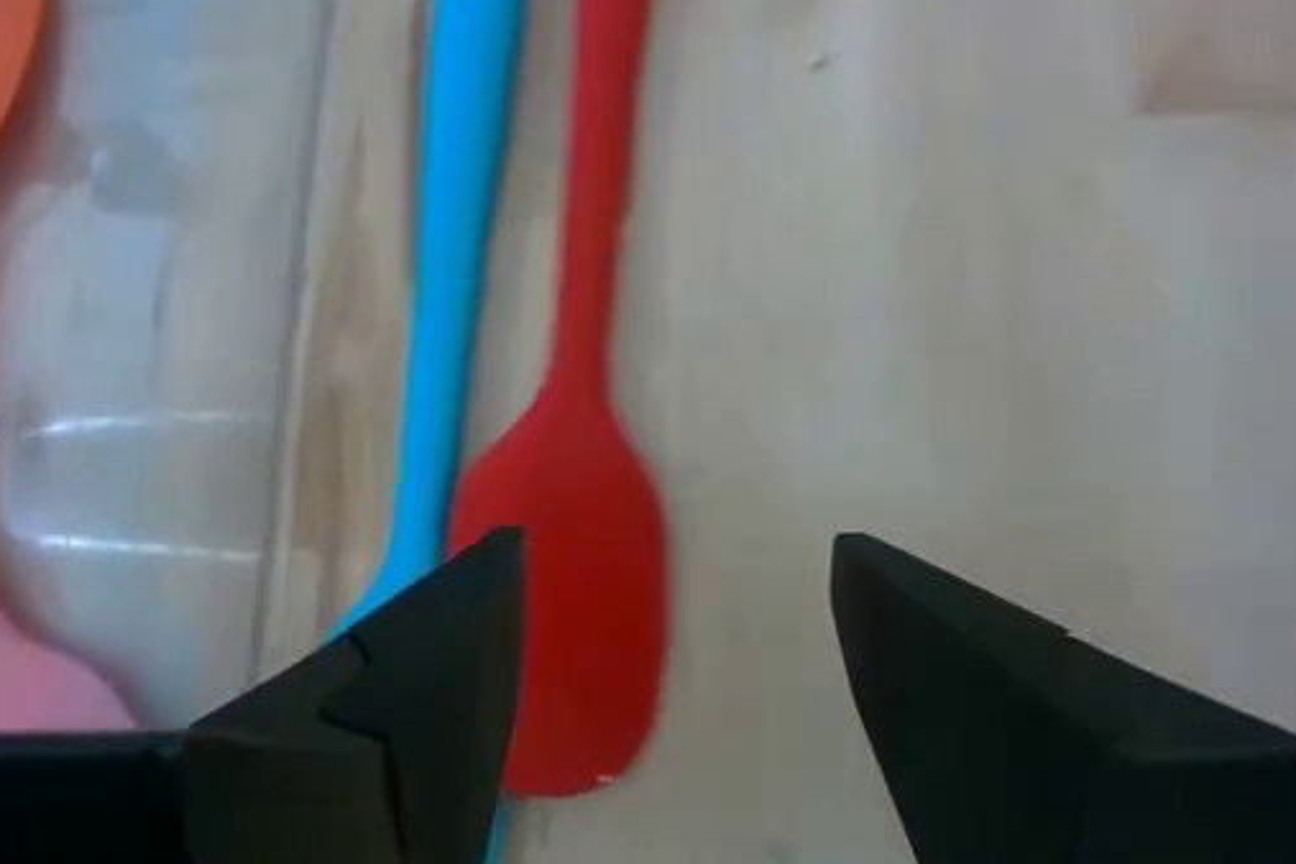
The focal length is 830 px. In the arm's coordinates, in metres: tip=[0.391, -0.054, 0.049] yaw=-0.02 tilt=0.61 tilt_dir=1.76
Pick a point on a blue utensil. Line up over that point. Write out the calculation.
Blue utensil: pixel (451, 285)
Going straight down, the gripper lands at: (695, 581)
Error right in the picture ≈ -0.044 m
Error up in the picture ≈ 0.056 m
Picture right, in the arm's axes = (cos(yaw), sin(yaw)) = (cos(-0.02), sin(-0.02)) = (1.000, -0.020)
Picture up, in the arm's axes = (-sin(yaw), cos(yaw)) = (0.020, 1.000)
Move = error right × picture right + error up × picture up = -0.044 × (1.000, -0.020) + 0.056 × (0.020, 1.000) = (-0.043, 0.057) m
New position = tip + move = (0.391, -0.054) + (-0.043, 0.057) = (0.348, 0.003) m
Distance to move = √((-0.043)² + 0.057²) = 0.071 m
Lined up before the move (within 0.02 m)? 0.071 ≥ 0.02, so no
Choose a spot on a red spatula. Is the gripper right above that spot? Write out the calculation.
Red spatula: pixel (578, 566)
Going straight down, the gripper lands at: (695, 581)
Error right in the picture ≈ -0.020 m
Error up in the picture ≈ 0.003 m
Picture right, in the arm's axes = (cos(yaw), sin(yaw)) = (cos(-0.02), sin(-0.02)) = (1.000, -0.020)
Picture up, in the arm's axes = (-sin(yaw), cos(yaw)) = (0.020, 1.000)
Move = error right × picture right + error up × picture up = -0.020 × (1.000, -0.020) + 0.003 × (0.020, 1.000) = (-0.020, 0.003) m
New position = tip + move = (0.391, -0.054) + (-0.020, 0.003) = (0.371, -0.051) m
Distance to move = √((-0.020)² + 0.003²) = 0.02022 m
Lined up (within 0.02 m)? 0.02022 ≥ 0.02, so no
